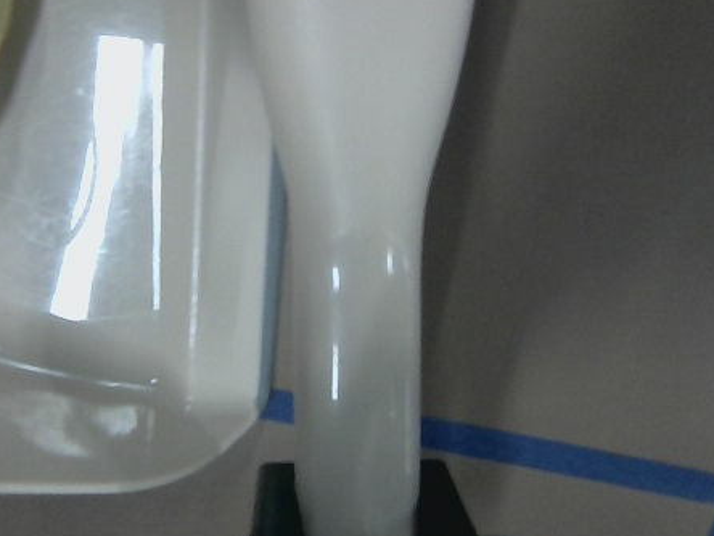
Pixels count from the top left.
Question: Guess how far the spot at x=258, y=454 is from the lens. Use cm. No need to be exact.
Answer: about 21 centimetres

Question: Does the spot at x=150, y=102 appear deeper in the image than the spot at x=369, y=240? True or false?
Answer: true

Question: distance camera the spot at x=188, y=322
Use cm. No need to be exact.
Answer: about 19 centimetres

